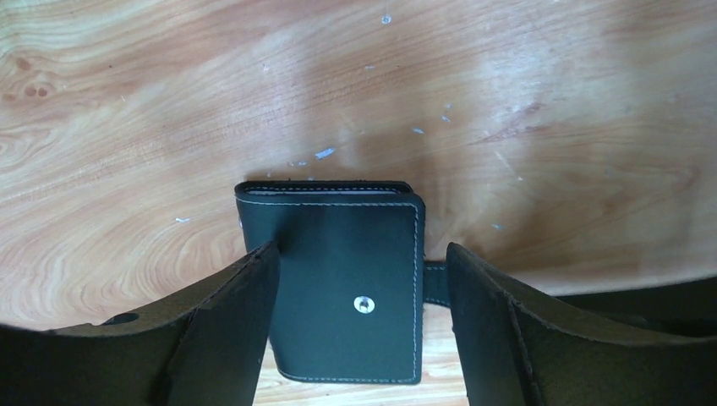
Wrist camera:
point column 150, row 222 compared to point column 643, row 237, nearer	Point column 643, row 237.
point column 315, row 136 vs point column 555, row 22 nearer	Point column 555, row 22.
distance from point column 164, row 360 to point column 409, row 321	11.8cm.
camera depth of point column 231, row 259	18.0cm.
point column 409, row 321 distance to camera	16.4cm.
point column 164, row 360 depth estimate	6.3cm.
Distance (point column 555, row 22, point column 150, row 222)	18.8cm.
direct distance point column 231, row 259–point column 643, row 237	18.4cm.
